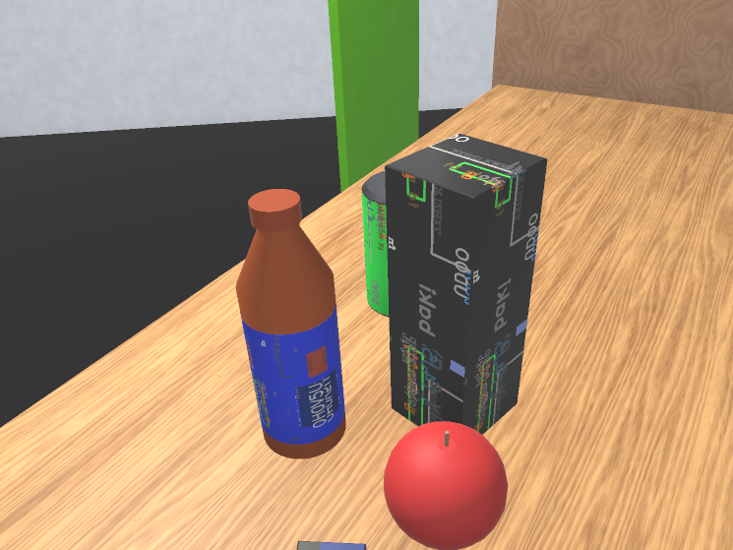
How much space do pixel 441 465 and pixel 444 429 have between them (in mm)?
27

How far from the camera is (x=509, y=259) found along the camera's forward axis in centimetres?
37.5

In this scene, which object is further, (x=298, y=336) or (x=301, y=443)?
(x=301, y=443)

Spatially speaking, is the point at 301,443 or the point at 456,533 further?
the point at 301,443

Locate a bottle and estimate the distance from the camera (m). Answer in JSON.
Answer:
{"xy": [291, 331], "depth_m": 0.374}

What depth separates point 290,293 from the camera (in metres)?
0.364

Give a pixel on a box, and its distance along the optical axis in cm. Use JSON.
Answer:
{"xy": [460, 277], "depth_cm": 35.6}

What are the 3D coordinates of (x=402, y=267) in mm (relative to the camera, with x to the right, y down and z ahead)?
(23, -5, 391)

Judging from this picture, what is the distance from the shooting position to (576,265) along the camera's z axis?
2.063 ft

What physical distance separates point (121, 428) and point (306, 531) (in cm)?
17.3

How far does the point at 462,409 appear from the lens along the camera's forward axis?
1.337ft

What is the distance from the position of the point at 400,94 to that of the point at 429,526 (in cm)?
213.0

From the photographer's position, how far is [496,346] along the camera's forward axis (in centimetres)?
40.8

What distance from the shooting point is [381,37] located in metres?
2.094

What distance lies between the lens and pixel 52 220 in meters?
2.592

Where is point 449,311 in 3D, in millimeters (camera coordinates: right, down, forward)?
(50, 22, 376)

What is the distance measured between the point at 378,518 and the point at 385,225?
0.747 ft

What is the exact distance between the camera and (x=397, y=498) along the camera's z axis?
1.148 feet

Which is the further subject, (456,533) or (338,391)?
(338,391)
